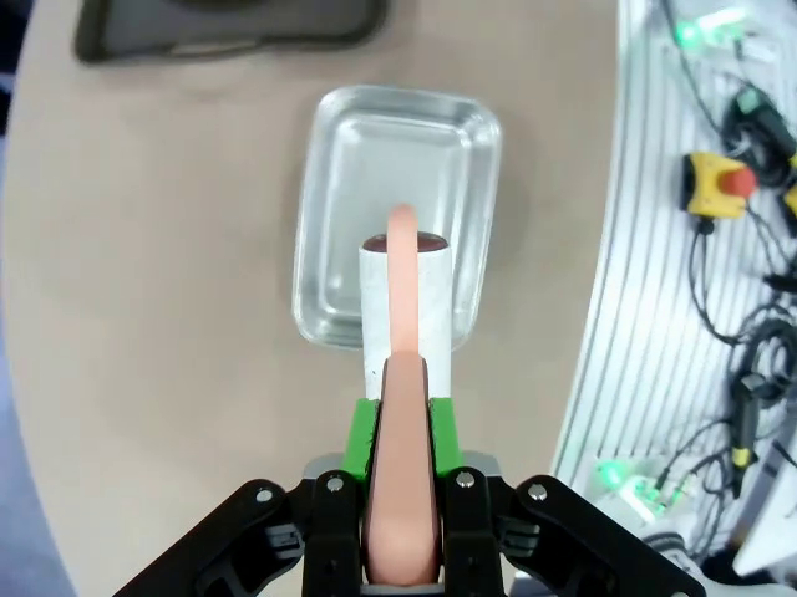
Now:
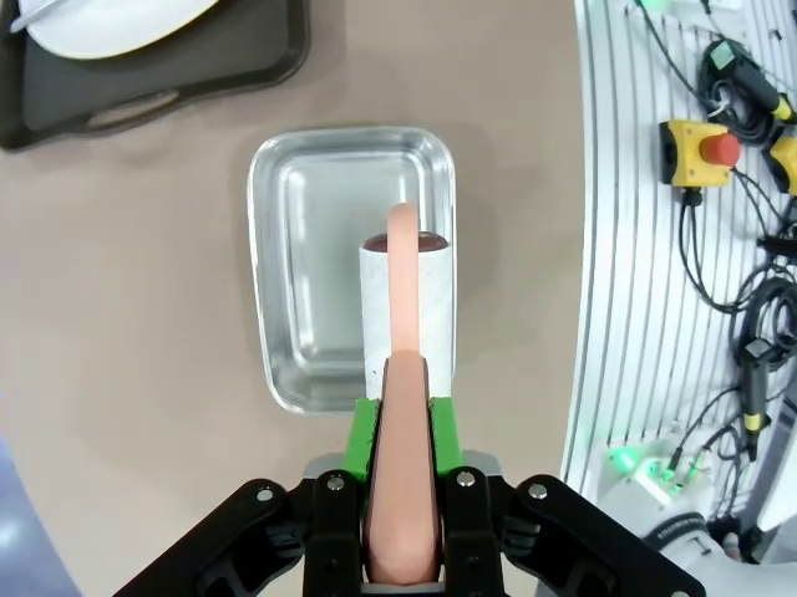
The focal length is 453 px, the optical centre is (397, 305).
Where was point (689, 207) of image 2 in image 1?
[701, 235]
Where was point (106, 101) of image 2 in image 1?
[189, 36]
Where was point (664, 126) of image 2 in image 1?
[687, 158]
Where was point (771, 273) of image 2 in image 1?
[773, 313]
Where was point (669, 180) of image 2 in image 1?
[685, 207]
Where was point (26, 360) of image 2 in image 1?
[53, 268]
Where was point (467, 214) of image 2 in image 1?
[503, 191]
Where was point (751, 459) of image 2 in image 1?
[735, 497]
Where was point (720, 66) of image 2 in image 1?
[745, 111]
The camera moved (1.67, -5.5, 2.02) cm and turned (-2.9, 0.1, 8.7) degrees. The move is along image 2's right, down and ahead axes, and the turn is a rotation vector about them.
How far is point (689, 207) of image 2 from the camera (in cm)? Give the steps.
Same point in image 1: (701, 235)
Lens distortion: too large to triangulate
Depth ≈ 49.4 cm
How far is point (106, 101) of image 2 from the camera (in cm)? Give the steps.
Same point in image 1: (189, 36)
Lens distortion: too large to triangulate
Depth ≈ 28.0 cm
